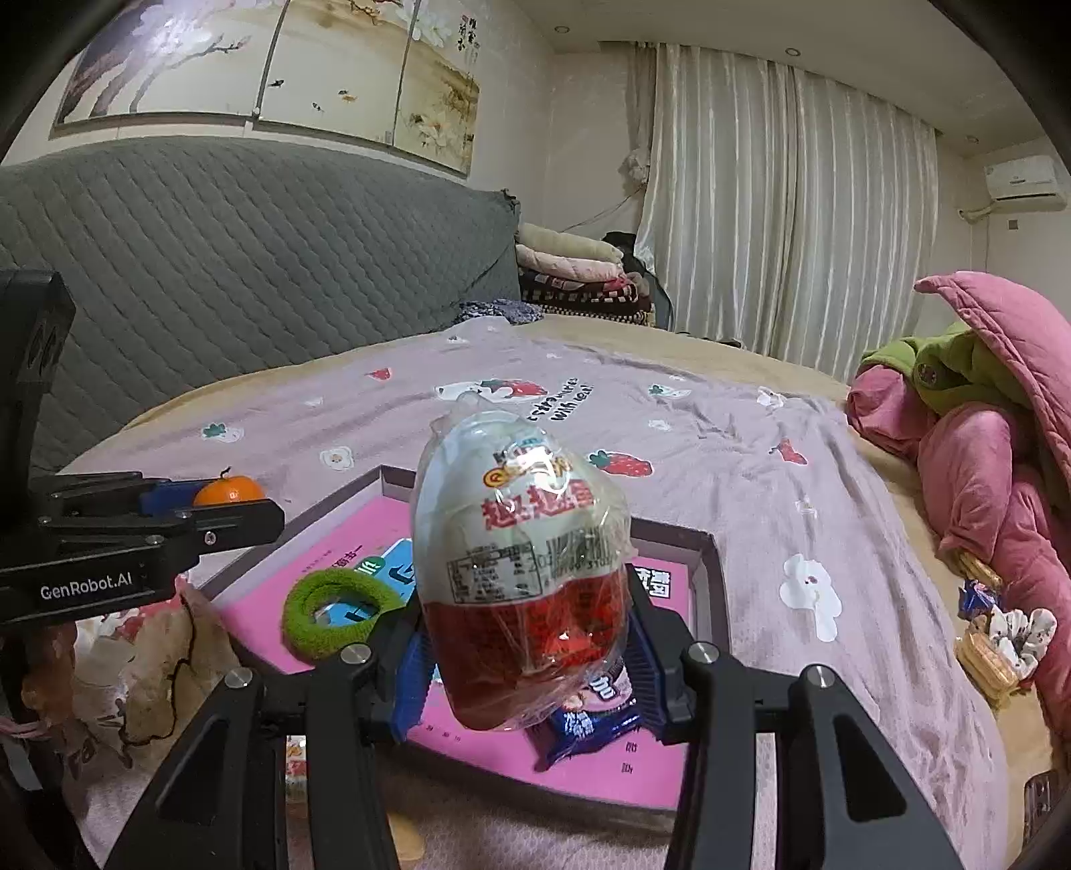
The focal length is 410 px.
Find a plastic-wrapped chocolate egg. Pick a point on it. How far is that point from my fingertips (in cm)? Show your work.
Where the fingertips would meet: at (535, 581), depth ≈ 12.9 cm
Plastic-wrapped chocolate egg: at (523, 569), depth ≈ 7.6 cm
Forward = object depth − fingertip depth = 7.6 − 12.9 = -5.3 cm
Right of the fingertips ≈ -0.3 cm
Down from the fingertips ≈ -1.7 cm
Distance = √(forward² + right² + down²) = √((-5.3)² + (-0.3)² + (-1.7)²) = 5.6 cm
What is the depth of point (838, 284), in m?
1.901
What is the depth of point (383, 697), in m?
0.068
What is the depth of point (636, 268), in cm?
215.7
